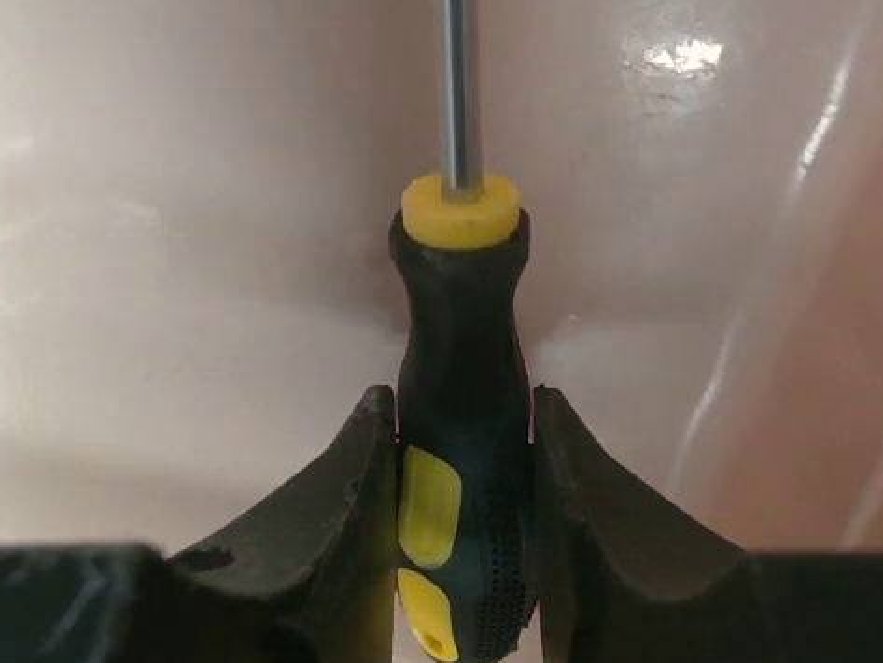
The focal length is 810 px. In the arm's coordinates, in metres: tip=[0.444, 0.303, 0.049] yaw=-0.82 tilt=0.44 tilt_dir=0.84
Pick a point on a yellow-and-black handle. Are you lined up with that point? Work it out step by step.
Yellow-and-black handle: at (462, 335)
Going straight down, the gripper lands at: (472, 400)
Offset right in the picture ≈ 0.000 m
Offset up in the picture ≈ 0.023 m
Picture right, in the arm's axes = (cos(yaw), sin(yaw)) = (cos(-0.82), sin(-0.82)) = (0.682, -0.731)
Picture up, in the arm's axes = (-sin(yaw), cos(yaw)) = (0.731, 0.682)
Move = offset right × picture right + offset up × picture up = 0.000 × (0.682, -0.731) + 0.023 × (0.731, 0.682) = (0.017, 0.016) m
New position = tip + move = (0.444, 0.303) + (0.017, 0.016) = (0.461, 0.319) m
Distance to move = √(0.017² + 0.016²) = 0.023 m
Lined up (within 0.02 m)? 0.023 ≥ 0.02, so no
